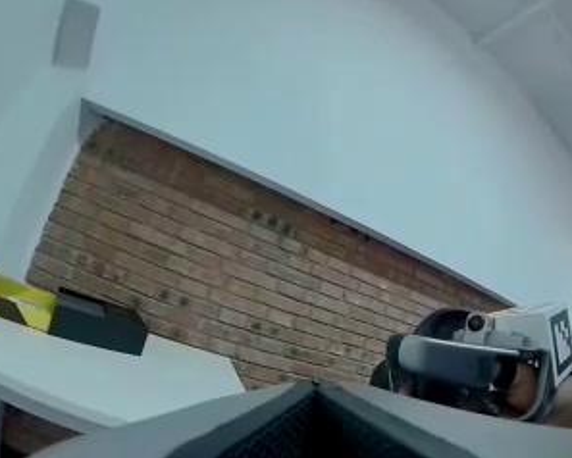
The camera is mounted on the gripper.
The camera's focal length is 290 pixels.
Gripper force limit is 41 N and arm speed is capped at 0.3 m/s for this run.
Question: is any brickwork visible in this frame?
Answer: Yes, there's a brick section set into the wall.

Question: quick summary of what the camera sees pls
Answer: A tilted view of a pale room with an exposed brick section, a white surface with a black box-like item and something yellow at left, and a grey and white device with a black-and-white marker at right.

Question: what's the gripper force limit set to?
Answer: The gripper force limit is 41 N.

Question: dist the white table at pixel (81, 378) to the spot at pixel (203, 256) in inches? Use a full sentence.
Answer: From the white table at pixel (81, 378) to the spot at pixel (203, 256) it is 25.1 in.

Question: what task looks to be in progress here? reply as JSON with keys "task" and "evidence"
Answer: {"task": "unclear", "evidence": "the view is tilted up at a wall and ceiling, with a device on the right and nothing clearly being handled"}

